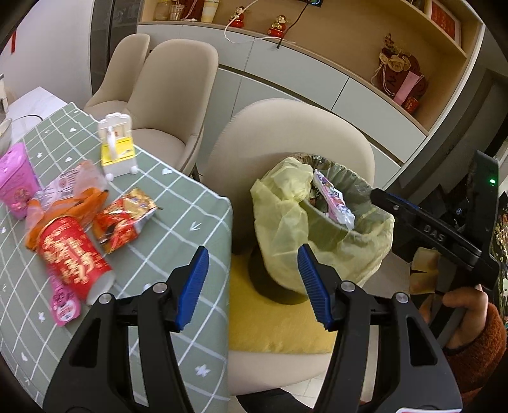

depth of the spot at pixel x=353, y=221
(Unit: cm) 27.5 cm
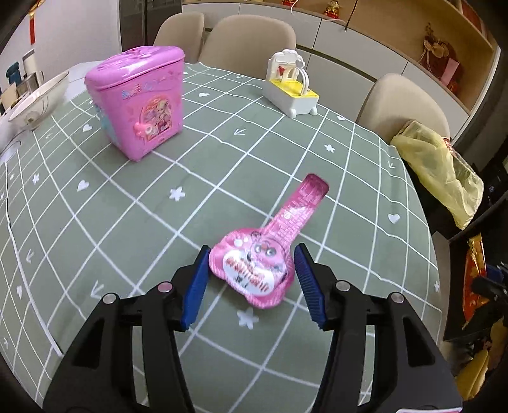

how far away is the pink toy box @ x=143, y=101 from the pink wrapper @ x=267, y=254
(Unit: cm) 14.3 cm
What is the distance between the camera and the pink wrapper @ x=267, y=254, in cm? 11.2 cm
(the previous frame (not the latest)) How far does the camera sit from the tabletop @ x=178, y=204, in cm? 25.6 cm
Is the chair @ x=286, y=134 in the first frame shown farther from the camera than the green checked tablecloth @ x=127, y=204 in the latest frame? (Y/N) Y
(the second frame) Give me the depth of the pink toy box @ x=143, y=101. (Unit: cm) 12.0 cm
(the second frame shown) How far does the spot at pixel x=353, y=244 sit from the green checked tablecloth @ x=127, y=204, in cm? 19.0 cm
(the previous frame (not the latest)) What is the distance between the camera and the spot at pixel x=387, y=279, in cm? 122.7 cm
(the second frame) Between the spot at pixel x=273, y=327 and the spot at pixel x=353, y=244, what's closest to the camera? The spot at pixel x=273, y=327
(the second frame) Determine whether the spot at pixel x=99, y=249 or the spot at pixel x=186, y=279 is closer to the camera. The spot at pixel x=186, y=279
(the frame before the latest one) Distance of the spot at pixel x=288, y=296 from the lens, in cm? 37.8 cm
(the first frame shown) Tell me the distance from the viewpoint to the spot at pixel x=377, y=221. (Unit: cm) 28.9 cm
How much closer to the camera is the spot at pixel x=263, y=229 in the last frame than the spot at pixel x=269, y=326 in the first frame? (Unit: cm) 25.9 cm
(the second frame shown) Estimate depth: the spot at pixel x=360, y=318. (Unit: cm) 5.4 cm
